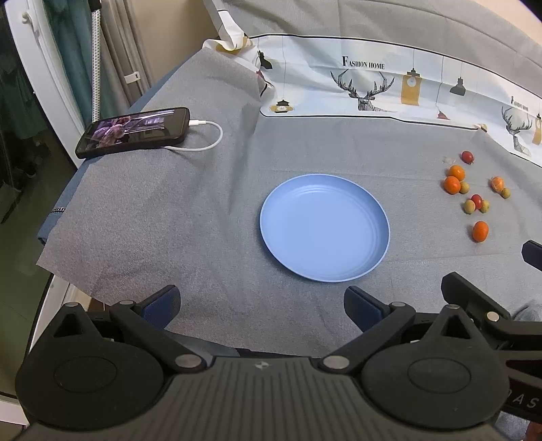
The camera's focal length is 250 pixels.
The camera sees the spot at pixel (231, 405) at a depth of four centimetres.
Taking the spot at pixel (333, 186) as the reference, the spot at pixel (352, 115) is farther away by fifteen centimetres.
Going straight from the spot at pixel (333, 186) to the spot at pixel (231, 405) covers forty-one centimetres.
